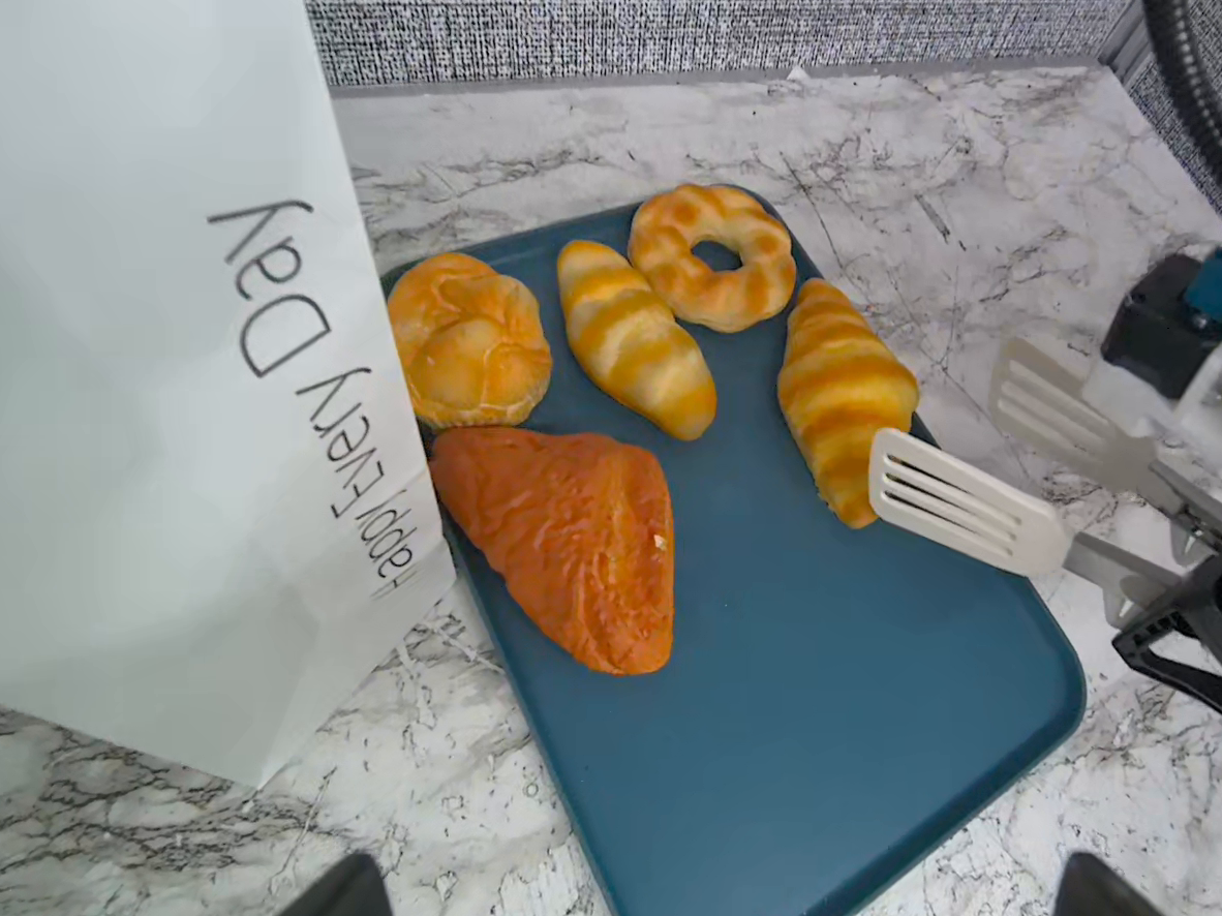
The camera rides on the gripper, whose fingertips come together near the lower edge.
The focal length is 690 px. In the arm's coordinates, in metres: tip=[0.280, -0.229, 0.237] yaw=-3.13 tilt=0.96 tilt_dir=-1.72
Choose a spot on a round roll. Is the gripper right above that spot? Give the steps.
Round roll: pixel (469, 340)
Spot straight below the gripper: (587, 889)
Gap right in the picture ≈ -0.075 m
Gap up in the picture ≈ 0.217 m
Picture right, in the arm's axes = (cos(yaw), sin(yaw)) = (cos(-3.13), sin(-3.13)) = (-1.000, -0.012)
Picture up, in the arm's axes = (-sin(yaw), cos(yaw)) = (0.012, -1.000)
Move = gap right × picture right + gap up × picture up = -0.075 × (-1.000, -0.012) + 0.217 × (0.012, -1.000) = (0.078, -0.216) m
Target = tip + move = (0.280, -0.229) + (0.078, -0.216) = (0.358, -0.445) m
Length of the move = √(0.078² + (-0.216)²) = 0.230 m
Lined up (within 0.02 m)? 0.230 ≥ 0.02, so no
